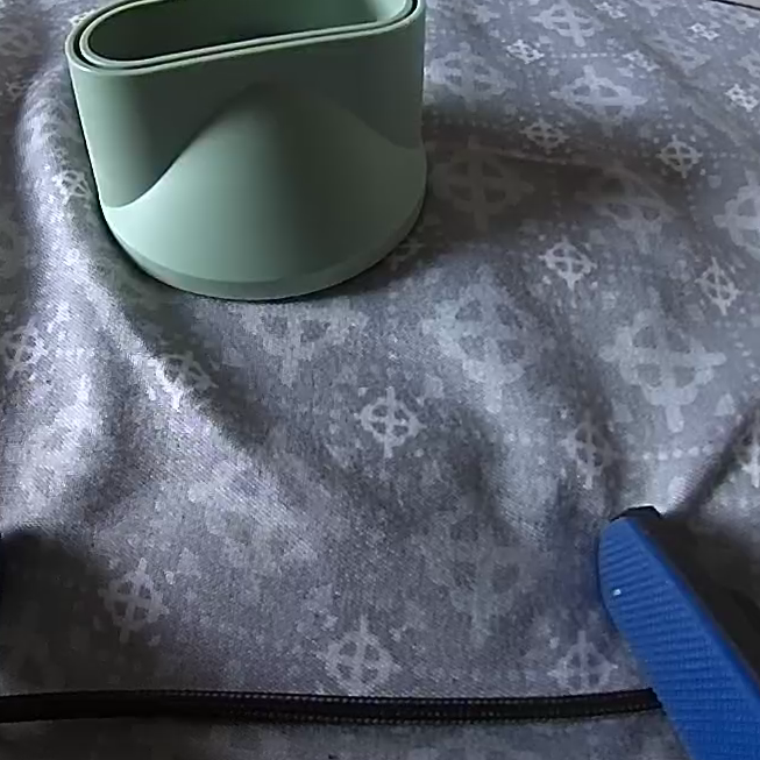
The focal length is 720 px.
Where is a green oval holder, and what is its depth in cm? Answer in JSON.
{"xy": [247, 118], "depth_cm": 11.0}
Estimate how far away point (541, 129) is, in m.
0.150
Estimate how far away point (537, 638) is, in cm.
8.6
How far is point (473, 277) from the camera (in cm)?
12.4
